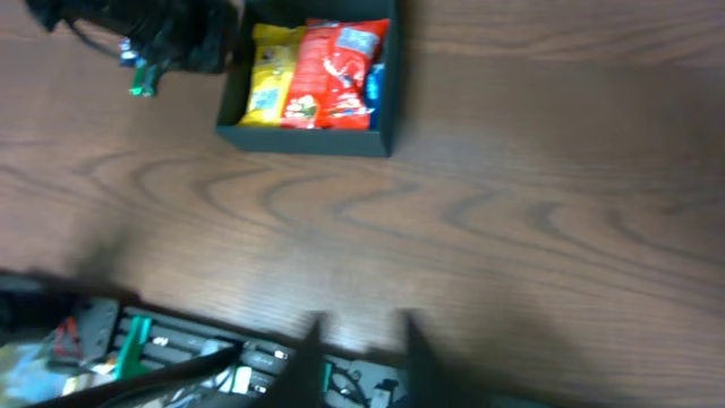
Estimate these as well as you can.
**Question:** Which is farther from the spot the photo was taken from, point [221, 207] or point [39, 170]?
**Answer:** Point [39, 170]

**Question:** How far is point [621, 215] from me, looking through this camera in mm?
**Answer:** 391 millimetres

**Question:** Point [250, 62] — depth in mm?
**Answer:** 482 millimetres

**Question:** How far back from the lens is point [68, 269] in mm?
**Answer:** 512 millimetres

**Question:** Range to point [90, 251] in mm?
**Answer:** 512 millimetres

